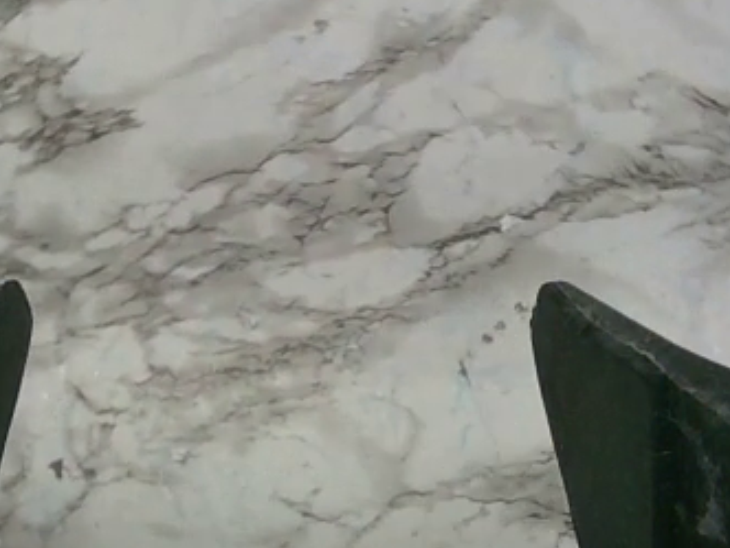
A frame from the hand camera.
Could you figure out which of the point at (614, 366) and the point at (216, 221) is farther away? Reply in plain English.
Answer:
I'd go with the point at (216, 221).
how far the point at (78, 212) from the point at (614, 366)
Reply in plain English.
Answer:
Close to 36 cm.
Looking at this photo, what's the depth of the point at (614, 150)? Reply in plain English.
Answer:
Estimated at 37 cm.
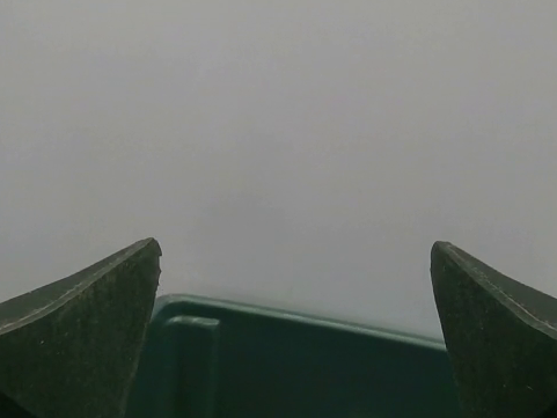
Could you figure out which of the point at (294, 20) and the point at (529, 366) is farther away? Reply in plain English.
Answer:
I'd go with the point at (294, 20).
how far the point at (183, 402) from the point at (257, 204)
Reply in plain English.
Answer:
Close to 15 cm.
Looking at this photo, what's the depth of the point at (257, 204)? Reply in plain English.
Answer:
Estimated at 34 cm.
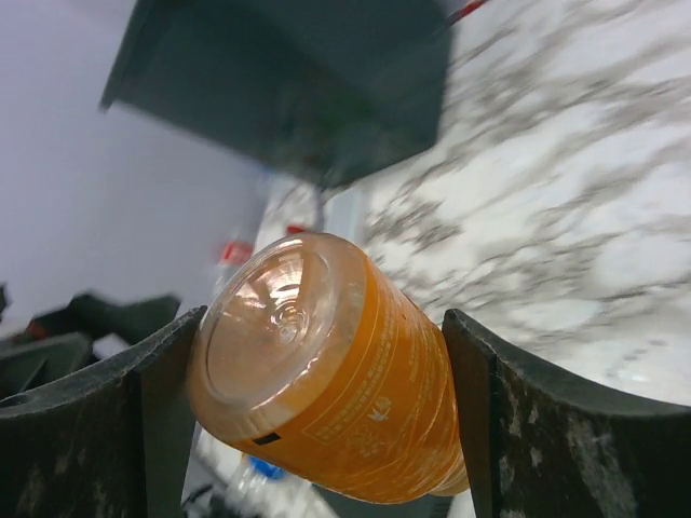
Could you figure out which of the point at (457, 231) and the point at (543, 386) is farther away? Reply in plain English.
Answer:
I'd go with the point at (457, 231).
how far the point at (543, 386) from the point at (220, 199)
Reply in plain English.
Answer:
Close to 90 cm.
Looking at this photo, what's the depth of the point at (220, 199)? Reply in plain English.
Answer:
Estimated at 90 cm.
